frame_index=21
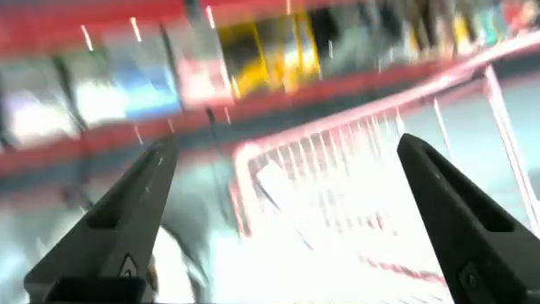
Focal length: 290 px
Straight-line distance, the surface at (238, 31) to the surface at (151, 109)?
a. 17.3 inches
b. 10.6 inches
b
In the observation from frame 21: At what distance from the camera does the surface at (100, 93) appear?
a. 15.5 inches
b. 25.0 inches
b
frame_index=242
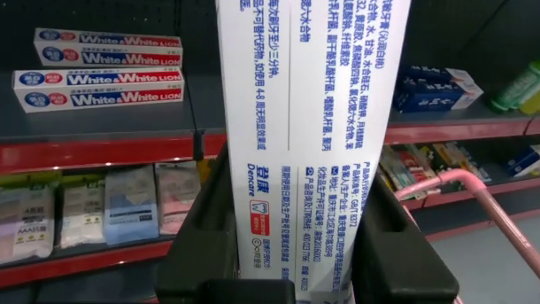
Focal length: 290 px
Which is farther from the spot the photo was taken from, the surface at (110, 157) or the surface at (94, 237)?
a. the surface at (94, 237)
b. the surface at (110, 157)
a
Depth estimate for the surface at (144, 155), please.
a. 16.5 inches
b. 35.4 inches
a
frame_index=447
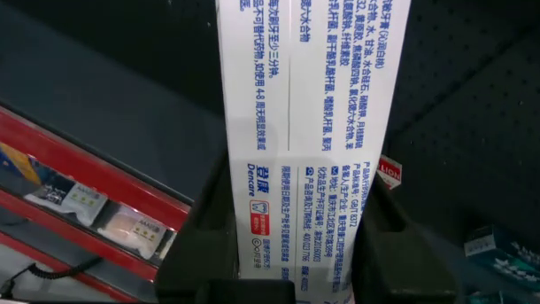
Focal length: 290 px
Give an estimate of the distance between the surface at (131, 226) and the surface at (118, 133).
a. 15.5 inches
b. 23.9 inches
a
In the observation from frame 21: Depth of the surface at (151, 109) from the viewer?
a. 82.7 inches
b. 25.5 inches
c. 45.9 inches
b
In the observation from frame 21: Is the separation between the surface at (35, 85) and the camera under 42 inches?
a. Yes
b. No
a
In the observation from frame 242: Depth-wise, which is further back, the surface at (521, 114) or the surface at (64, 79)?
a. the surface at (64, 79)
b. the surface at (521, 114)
b
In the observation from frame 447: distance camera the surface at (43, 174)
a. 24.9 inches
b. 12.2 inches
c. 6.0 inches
a
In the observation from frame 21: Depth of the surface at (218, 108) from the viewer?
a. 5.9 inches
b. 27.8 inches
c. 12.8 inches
b
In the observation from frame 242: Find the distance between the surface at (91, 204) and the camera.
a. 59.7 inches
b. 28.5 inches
b
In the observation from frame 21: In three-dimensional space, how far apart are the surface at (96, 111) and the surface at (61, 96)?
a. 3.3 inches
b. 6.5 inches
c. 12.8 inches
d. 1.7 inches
a
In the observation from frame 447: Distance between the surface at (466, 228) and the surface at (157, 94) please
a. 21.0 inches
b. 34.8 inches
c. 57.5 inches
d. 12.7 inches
a
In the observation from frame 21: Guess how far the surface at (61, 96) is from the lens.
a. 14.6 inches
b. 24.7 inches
b
